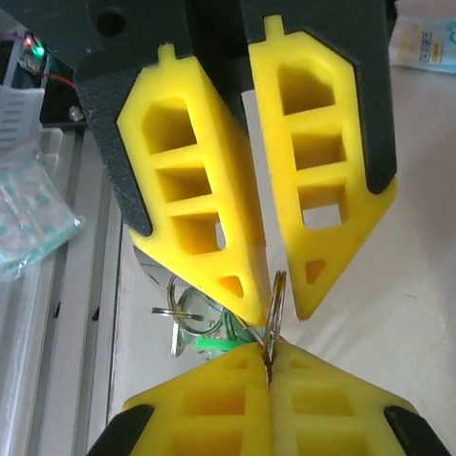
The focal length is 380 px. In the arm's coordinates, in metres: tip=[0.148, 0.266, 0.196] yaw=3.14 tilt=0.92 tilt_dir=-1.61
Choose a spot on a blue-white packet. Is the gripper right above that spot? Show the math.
Blue-white packet: at (439, 45)
Where the gripper would land: (252, 394)
Gap right in the image: about 0.188 m
Gap up in the image: about 0.337 m
Image right, in the arm's axes = (cos(yaw), sin(yaw)) = (cos(3.14), sin(3.14)) = (-1.000, 0.002)
Image up, in the arm's axes = (-sin(yaw), cos(yaw)) = (-0.002, -1.000)
Move = gap right * image right + gap up * image up = 0.188 * (-1.000, 0.002) + 0.337 * (-0.002, -1.000) = (-0.189, -0.337) m
Goal = tip + move = (0.148, 0.266) + (-0.189, -0.337) = (-0.041, -0.071) m
Length of the move = sqrt((-0.189)^2 + (-0.337)^2) = 0.386 m
Lined up (within 0.02 m)? 0.386 >= 0.02, so no
